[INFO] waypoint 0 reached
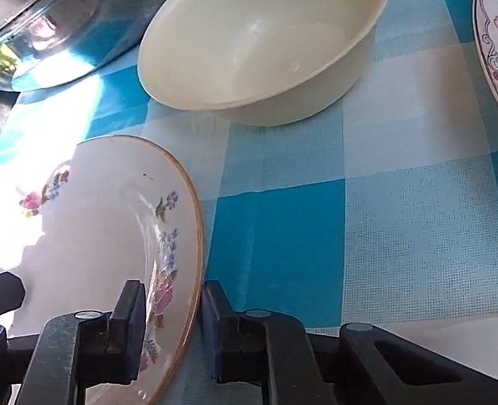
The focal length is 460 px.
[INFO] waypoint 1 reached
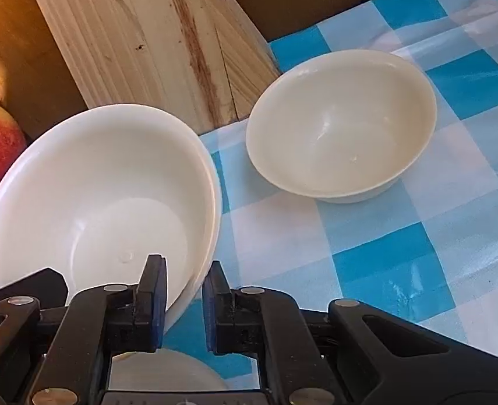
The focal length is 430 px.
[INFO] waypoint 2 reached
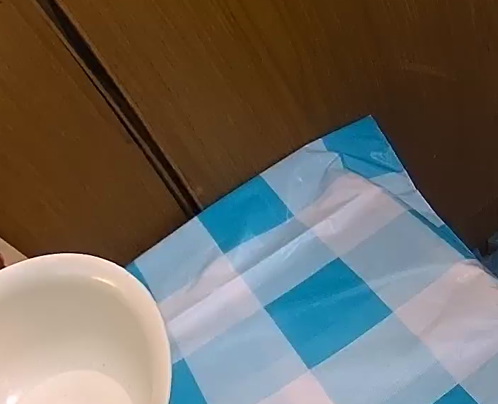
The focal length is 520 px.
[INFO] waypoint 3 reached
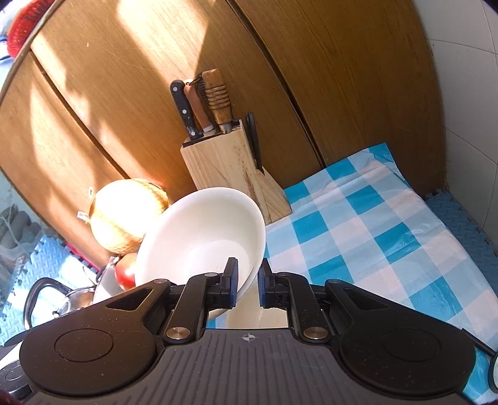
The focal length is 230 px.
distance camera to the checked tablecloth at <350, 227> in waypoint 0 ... 16.5 centimetres
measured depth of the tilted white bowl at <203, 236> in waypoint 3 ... 18.9 centimetres
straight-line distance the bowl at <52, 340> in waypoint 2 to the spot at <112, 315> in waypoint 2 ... 3.0 centimetres
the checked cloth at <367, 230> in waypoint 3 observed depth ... 32.9 centimetres
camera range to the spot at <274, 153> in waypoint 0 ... 19.7 centimetres
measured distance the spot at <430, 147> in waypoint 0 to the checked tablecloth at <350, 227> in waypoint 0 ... 4.3 centimetres
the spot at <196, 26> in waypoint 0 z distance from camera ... 21.6 centimetres
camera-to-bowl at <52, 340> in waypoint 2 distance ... 17.0 centimetres
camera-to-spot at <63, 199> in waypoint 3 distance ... 49.7 centimetres
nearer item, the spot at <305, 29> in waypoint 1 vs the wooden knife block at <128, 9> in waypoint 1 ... the wooden knife block at <128, 9> in waypoint 1
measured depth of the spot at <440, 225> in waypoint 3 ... 25.3 centimetres
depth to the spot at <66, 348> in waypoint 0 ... 7.8 centimetres
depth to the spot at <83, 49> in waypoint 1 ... 27.4 centimetres
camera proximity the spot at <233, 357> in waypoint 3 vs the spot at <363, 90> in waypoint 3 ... the spot at <233, 357> in waypoint 3
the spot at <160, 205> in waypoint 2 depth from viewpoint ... 38.0 centimetres
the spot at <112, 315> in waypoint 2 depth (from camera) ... 16.0 centimetres
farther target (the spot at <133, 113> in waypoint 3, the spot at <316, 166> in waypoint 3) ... the spot at <316, 166> in waypoint 3
